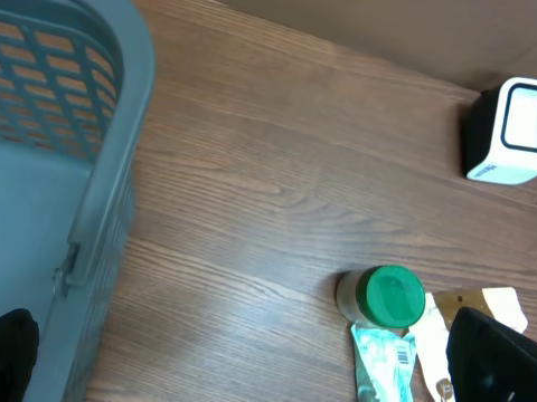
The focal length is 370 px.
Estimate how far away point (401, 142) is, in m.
0.522
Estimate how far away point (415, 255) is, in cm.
47.9
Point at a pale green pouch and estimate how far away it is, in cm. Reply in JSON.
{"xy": [384, 351], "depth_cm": 42.0}
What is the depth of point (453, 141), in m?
0.532
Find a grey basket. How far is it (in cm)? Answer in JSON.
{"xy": [7, 123], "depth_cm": 38.0}
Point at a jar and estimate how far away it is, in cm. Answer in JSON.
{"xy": [379, 292], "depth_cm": 37.6}
